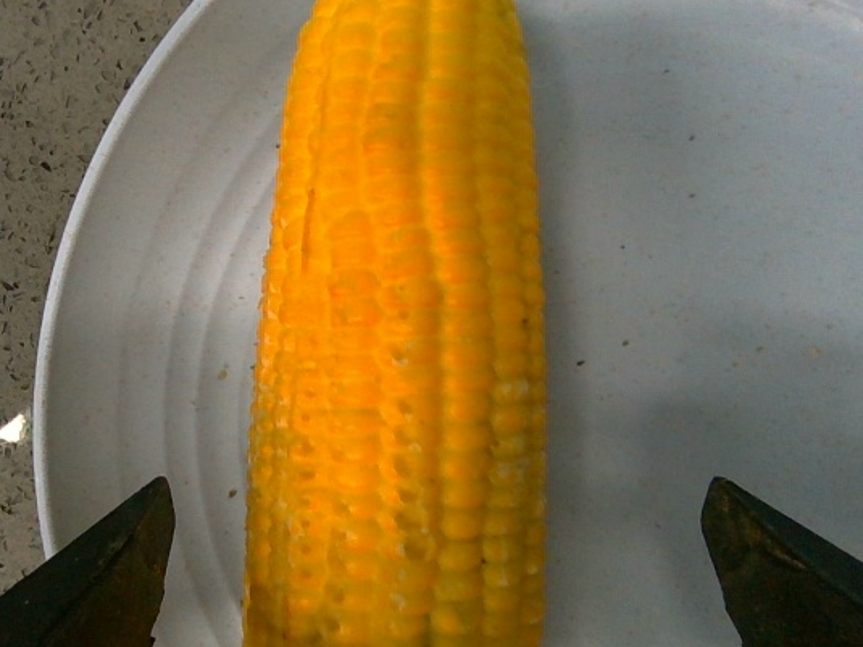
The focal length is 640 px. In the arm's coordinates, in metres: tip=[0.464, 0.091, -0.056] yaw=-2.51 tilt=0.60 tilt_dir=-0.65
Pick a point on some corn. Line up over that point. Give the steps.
Corn: at (405, 326)
Where the gripper would land: (424, 493)
Error right in the picture ≈ -0.002 m
Error up in the picture ≈ 0.025 m
Picture right, in the arm's axes = (cos(yaw), sin(yaw)) = (cos(-2.51), sin(-2.51)) = (-0.807, -0.590)
Picture up, in the arm's axes = (-sin(yaw), cos(yaw)) = (0.590, -0.807)
Move = error right × picture right + error up × picture up = -0.002 × (-0.807, -0.590) + 0.025 × (0.590, -0.807) = (0.016, -0.019) m
Target = tip + move = (0.464, 0.091) + (0.016, -0.019) = (0.480, 0.072) m
Distance to move = √(0.016² + (-0.019)²) = 0.025 m
Lined up before moving (within 0.02 m)? 0.025 ≥ 0.02, so no
